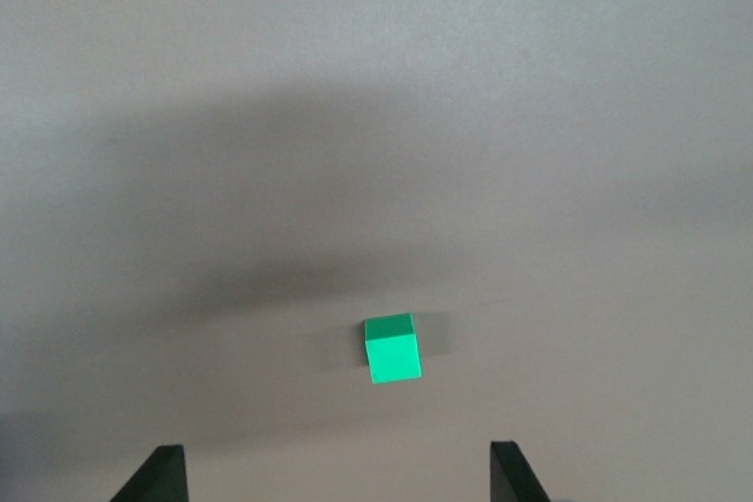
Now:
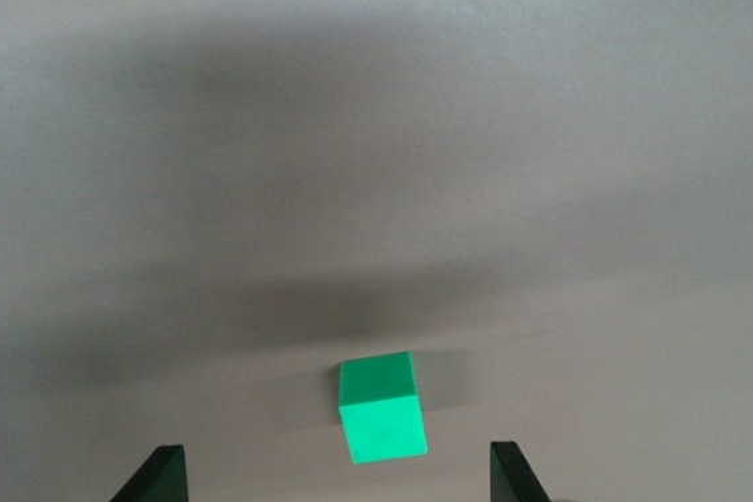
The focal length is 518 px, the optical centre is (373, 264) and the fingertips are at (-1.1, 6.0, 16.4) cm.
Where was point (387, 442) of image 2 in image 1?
[395, 367]
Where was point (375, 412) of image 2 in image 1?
[387, 346]
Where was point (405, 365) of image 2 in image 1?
[407, 320]
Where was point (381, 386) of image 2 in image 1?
[391, 330]
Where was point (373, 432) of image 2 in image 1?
[386, 360]
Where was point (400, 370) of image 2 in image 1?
[404, 322]
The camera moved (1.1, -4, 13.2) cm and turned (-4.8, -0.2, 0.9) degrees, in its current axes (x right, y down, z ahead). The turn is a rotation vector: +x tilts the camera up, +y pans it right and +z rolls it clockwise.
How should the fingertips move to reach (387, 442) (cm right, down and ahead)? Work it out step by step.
In image 1: (395, 367)
Lens distortion: small
With the camera's turn undone = (395, 367) rotated by (4.8, 0.2, -0.9) degrees = (398, 322)
Parallax in y = 322 - 442 = -120 px
Pixels from centre = 322 - 264 = 58 px
Depth = (focal length · move down - pixels from centre · move ahead) / parallax = (518 · (-4) - 58 · 13.2) / (-120) = (-2072 - 765.6) / (-120) = -2837.6 / (-120) = 23.6 cm
Right of the camera = (x - centre x) · depth / focal length = (387 - 373) · 23.6 / 518 = 0.6 cm
Down from the camera = (y - centre y) · depth / focal length = (442 - 264) · 23.6 / 518 = 8.1 cm
Offset = (right, down, depth) - fingertips = (0.6, 8.1, 23.6) - (-1.1, 6.0, 16.4) = (1.7, 2.1, 7.2) cm
Would closing now pinch that exact spot? no
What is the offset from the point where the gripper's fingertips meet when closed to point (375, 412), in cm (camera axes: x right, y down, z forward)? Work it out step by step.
In image 1: (387, 346)
Lens distortion: small
With the camera's turn undone = (387, 346) rotated by (4.8, 0.2, -0.9) degrees = (390, 302)
Parallax in y = 302 - 412 = -110 px
Pixels from centre = 302 - 264 = 38 px
Depth = (focal length · move down - pixels from centre · move ahead) / parallax = (518 · (-4) - 38 · 13.2) / (-110) = (-2072 - 501.6) / (-110) = -2573.6 / (-110) = 23.4 cm
Right of the camera = (x - centre x) · depth / focal length = (375 - 373) · 23.4 / 518 = 0.1 cm
Down from the camera = (y - centre y) · depth / focal length = (412 - 264) · 23.4 / 518 = 6.7 cm
Offset = (right, down, depth) - fingertips = (0.1, 6.7, 23.4) - (-1.1, 6.0, 16.4) = (1.2, 0.7, 7.0) cm
Would closing now pinch that exact spot? no
